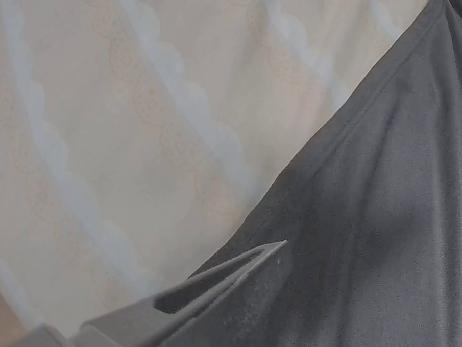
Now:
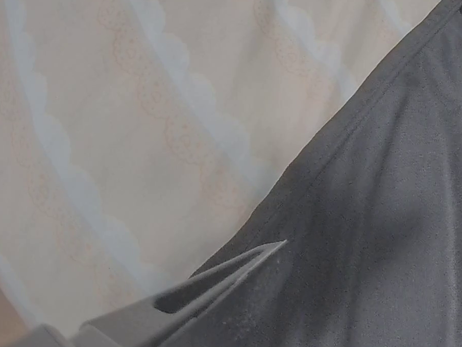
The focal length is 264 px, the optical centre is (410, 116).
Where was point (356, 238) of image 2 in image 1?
[348, 242]
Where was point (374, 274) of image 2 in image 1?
[366, 277]
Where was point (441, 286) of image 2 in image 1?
[433, 289]
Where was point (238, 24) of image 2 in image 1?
[231, 32]
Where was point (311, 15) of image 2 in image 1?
[303, 22]
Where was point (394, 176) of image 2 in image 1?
[386, 181]
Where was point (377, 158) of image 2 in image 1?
[368, 164]
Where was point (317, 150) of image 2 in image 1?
[309, 156]
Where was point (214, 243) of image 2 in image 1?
[209, 247]
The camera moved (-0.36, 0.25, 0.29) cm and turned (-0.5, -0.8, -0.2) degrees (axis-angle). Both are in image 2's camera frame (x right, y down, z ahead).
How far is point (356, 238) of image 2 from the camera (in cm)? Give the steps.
Same point in image 1: (348, 242)
Lens distortion: too large to triangulate
Depth ≈ 14.0 cm
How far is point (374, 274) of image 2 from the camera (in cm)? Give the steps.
Same point in image 1: (366, 277)
Lens distortion: too large to triangulate
Depth ≈ 14.1 cm
